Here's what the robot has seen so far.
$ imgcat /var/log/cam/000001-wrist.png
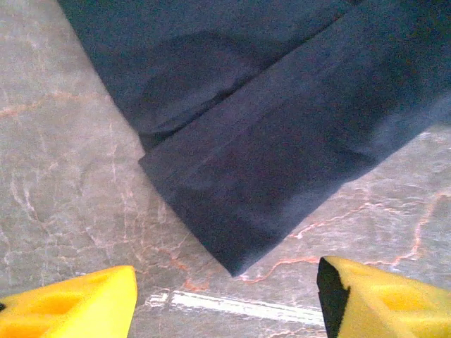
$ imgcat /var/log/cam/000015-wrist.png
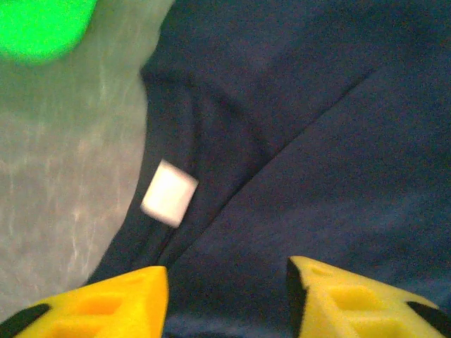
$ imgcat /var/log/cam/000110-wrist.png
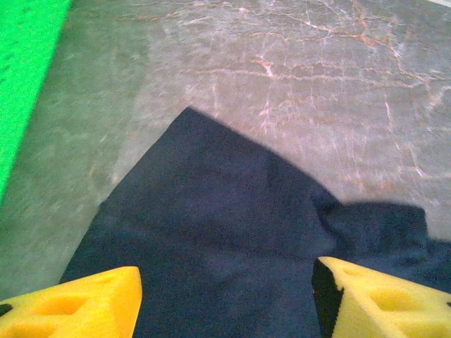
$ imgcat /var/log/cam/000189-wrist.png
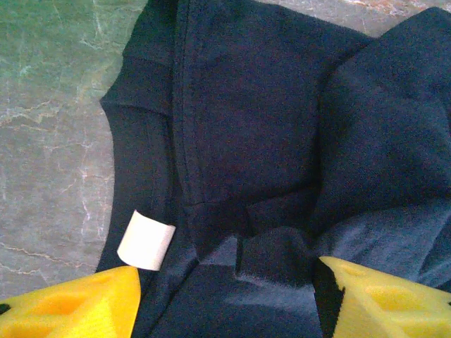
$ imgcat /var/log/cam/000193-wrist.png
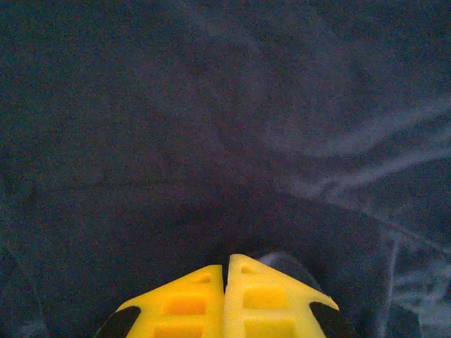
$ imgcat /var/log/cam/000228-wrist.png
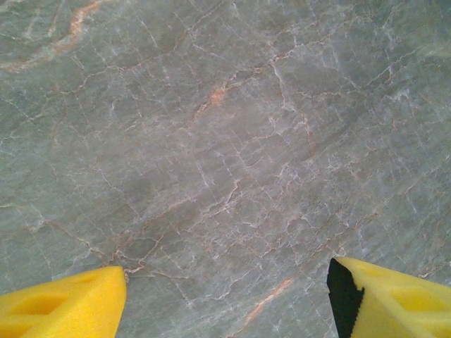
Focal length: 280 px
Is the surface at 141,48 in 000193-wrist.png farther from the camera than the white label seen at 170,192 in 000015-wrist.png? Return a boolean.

False

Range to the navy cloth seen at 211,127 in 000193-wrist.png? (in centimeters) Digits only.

12.5

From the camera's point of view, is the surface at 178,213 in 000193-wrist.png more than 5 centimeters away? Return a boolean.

True

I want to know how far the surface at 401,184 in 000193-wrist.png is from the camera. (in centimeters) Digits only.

13.8

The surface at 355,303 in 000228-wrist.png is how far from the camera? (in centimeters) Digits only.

7.5

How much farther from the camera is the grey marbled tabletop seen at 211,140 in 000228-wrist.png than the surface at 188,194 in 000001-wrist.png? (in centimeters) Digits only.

7.2

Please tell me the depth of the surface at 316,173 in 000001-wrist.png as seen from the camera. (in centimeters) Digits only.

16.4

